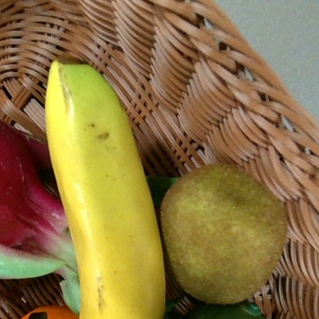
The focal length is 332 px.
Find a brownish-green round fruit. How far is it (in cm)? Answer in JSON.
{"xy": [222, 233], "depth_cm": 12.9}
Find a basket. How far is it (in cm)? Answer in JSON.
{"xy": [279, 128], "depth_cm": 12.1}
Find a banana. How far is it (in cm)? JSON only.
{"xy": [104, 215], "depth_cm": 12.9}
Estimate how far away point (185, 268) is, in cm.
14.2
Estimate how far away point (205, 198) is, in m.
0.131
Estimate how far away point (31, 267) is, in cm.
14.7
